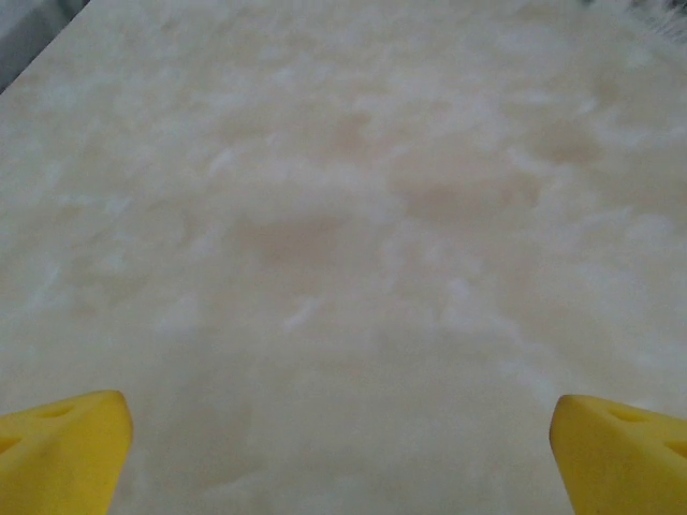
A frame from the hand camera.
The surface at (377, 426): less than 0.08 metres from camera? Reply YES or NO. NO
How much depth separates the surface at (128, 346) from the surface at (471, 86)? 0.086 metres
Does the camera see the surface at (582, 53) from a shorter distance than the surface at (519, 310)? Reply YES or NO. NO
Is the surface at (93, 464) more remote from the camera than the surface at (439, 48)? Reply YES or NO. NO
